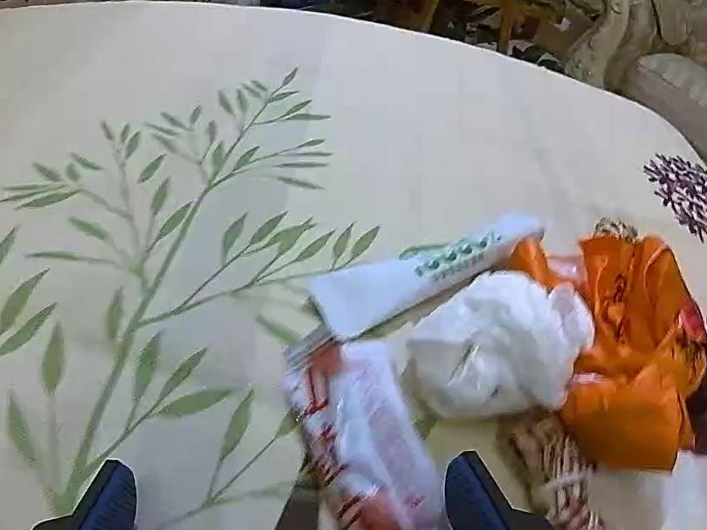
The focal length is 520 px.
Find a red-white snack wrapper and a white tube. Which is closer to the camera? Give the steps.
Red-white snack wrapper: pixel (379, 479), depth ~ 12.4 cm
White tube: pixel (356, 299), depth ~ 16.5 cm
Compare the depths: 12.4 < 16.5
Closer to the camera: red-white snack wrapper
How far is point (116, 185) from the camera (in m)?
0.192
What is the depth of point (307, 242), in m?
0.183
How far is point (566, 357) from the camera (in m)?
0.122
